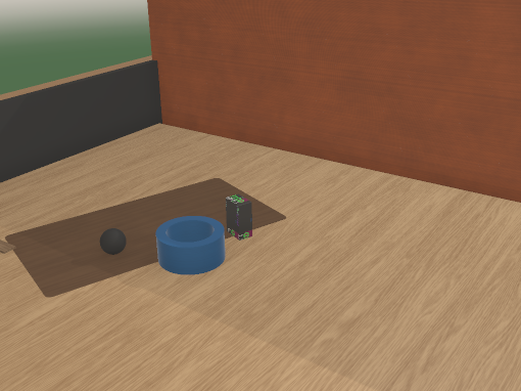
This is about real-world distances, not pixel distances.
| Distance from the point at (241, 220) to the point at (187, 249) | 13.6 centimeters |
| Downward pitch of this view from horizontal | 24° |
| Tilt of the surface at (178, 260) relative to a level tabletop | 90° |
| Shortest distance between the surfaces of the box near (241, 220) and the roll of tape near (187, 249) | 3.8 centimeters |
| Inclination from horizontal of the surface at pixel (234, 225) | 90° |
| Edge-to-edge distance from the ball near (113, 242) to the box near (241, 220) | 17.4 centimeters |
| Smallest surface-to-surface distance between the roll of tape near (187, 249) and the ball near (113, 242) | 5.6 centimeters |
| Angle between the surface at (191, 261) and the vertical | 0° |
